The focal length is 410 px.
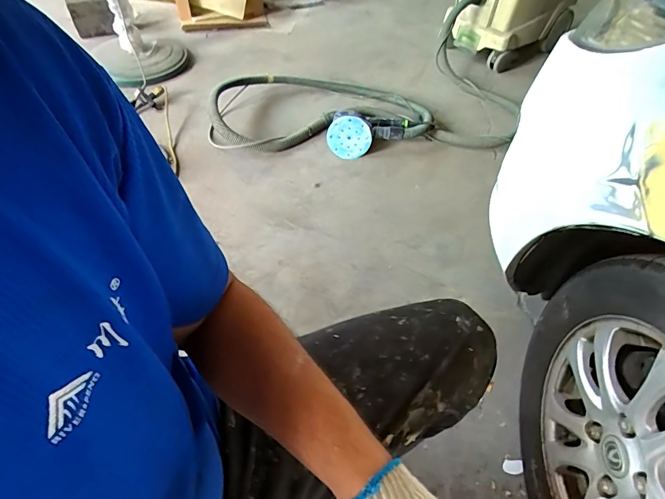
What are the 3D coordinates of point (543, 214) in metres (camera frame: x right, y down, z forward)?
(0.477, -0.080, 0.919)

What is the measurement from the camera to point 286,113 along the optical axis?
1.51 m

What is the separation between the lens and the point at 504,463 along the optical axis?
80.8 centimetres

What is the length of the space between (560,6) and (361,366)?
181.8 cm

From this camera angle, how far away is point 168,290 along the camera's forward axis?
276 millimetres

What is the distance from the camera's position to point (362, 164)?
1370 millimetres

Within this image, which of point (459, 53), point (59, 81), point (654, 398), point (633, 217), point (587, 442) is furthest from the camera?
point (459, 53)

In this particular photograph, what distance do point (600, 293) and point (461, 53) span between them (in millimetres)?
1462

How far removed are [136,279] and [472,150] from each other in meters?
1.41

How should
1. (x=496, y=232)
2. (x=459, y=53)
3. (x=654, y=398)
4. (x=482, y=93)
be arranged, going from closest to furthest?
(x=654, y=398) < (x=496, y=232) < (x=482, y=93) < (x=459, y=53)

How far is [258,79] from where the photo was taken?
154.9 cm

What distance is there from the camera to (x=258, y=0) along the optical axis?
2124 millimetres

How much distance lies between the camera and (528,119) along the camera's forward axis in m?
0.78

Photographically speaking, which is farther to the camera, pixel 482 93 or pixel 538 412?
pixel 482 93

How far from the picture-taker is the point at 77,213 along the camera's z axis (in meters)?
0.19

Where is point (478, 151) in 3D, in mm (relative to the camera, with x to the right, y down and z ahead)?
(519, -347, 1443)

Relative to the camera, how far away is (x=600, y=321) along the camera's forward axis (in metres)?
0.63

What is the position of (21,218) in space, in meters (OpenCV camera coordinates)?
(-0.132, -0.013, 0.171)

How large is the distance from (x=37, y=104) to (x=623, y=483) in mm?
739

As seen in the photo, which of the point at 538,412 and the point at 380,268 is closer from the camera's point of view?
the point at 538,412

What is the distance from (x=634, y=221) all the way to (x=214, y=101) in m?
1.29

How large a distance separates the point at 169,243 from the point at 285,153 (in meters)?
1.17

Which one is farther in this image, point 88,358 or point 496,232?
point 496,232
